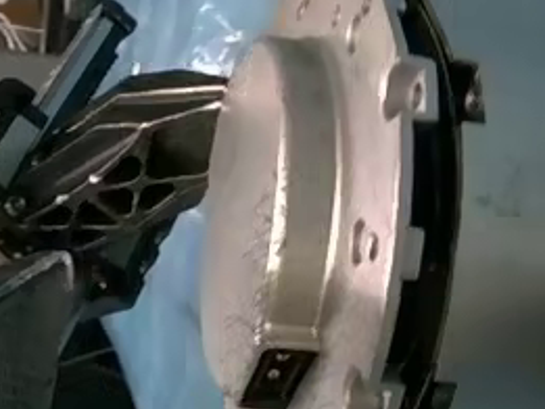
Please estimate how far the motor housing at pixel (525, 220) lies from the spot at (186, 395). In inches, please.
10.8
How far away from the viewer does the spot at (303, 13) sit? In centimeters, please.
12.6
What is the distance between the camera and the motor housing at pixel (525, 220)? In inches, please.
3.6
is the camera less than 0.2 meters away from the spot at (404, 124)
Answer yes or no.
Yes
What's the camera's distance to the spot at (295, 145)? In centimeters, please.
10.3
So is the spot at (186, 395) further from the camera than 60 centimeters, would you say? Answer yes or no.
No
